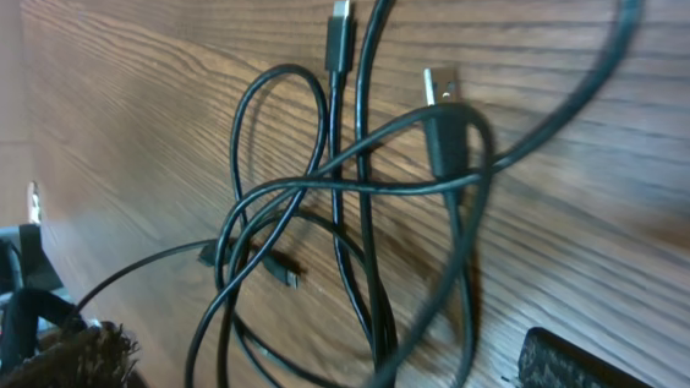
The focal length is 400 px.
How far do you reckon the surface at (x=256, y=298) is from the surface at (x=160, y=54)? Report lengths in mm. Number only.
194

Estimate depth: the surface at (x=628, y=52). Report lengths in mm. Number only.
114

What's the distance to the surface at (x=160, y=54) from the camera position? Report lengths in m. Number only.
0.292

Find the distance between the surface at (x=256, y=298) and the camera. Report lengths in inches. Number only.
9.9

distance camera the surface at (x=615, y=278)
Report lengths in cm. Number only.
12.3

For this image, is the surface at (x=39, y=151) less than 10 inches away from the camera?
nope

